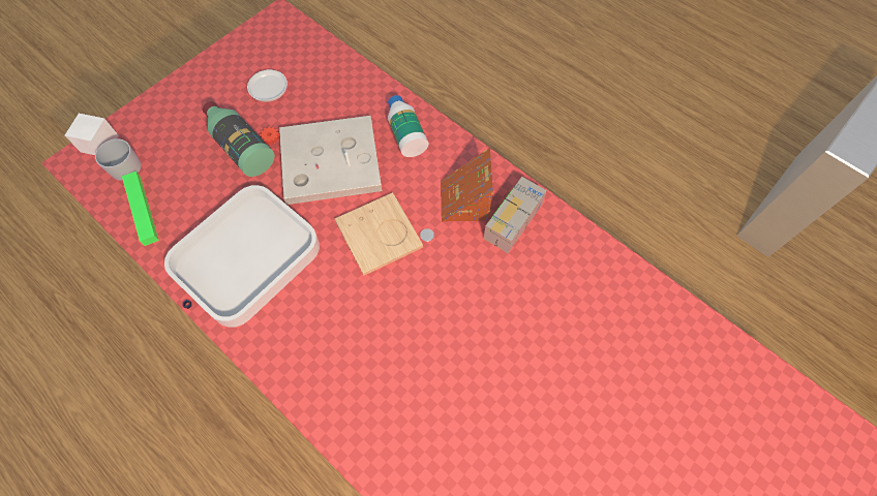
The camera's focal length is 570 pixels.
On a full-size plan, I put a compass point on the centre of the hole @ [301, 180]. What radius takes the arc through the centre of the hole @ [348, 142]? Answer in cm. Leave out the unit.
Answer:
11.8
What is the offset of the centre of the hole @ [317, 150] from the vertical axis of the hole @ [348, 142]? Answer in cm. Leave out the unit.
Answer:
6.1
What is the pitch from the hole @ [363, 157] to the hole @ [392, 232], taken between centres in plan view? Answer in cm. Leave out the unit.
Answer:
16.4
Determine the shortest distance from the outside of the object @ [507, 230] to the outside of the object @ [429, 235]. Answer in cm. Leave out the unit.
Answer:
9.0
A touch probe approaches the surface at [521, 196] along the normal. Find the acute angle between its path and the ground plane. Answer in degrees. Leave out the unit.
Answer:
90
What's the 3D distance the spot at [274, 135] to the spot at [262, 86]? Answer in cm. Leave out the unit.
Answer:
13.8
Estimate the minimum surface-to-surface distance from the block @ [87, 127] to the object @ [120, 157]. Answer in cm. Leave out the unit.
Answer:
1.8
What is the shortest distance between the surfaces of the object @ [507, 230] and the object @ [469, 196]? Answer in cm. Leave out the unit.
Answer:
1.3
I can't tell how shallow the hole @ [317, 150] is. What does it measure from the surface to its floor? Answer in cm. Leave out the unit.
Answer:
0.8
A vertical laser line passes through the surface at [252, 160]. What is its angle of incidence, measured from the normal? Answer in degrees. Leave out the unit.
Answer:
89
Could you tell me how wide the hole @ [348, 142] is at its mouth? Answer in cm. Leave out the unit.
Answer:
3.0
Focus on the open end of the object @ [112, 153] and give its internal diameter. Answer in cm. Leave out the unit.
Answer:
6.0
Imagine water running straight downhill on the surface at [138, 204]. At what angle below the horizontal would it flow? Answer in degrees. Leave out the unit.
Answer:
1
